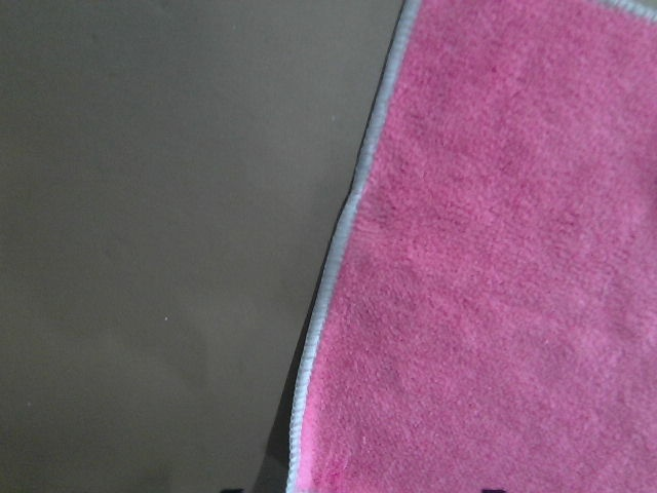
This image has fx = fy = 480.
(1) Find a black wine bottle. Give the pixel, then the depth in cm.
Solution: not visible
(2) Please tell me the depth of the spot at <326, 203> as seen from the camera. [cm] Number only.
Solution: 20.0
(3) need distance the spot at <259, 287> to the spot at <326, 294>
[cm] Number only.
Solution: 2.9
(4) From this vantage point, how far off is the pale stitched edging at <338, 256>, in cm? Number only.
Solution: 20.0
